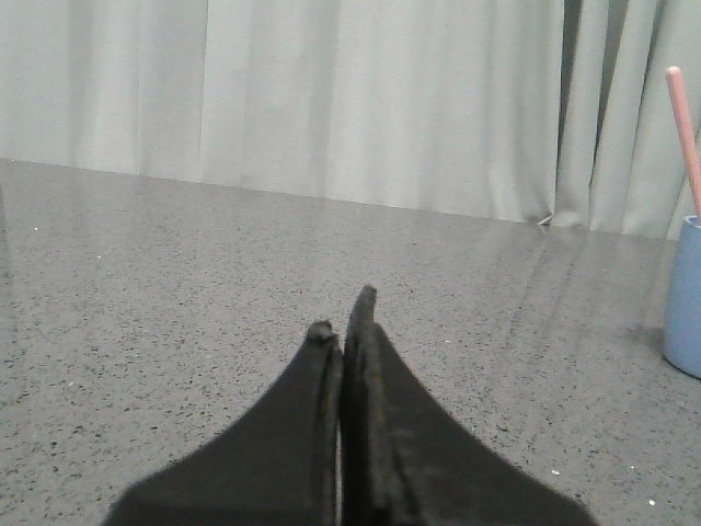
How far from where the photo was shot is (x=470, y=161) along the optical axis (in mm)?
785

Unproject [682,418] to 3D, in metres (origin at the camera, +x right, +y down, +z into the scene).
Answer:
(0.202, 0.109, 0.329)

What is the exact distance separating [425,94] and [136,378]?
0.577m

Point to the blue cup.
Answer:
(686, 297)

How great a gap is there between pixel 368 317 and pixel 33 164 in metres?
0.816

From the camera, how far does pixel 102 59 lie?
0.747 metres

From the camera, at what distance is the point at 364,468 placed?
0.076 metres

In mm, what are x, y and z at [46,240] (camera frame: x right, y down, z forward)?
(-282, 2, 500)

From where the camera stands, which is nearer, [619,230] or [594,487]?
[594,487]

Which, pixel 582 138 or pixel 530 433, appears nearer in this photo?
pixel 530 433

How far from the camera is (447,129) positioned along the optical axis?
0.770 meters

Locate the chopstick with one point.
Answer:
[684,137]

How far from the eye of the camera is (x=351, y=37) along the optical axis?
73.5cm

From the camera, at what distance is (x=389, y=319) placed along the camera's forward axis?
0.417 m

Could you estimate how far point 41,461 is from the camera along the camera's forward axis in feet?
0.768

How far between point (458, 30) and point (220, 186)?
1.315 feet

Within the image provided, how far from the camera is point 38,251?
471 millimetres

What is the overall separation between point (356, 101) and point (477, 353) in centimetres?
47.6
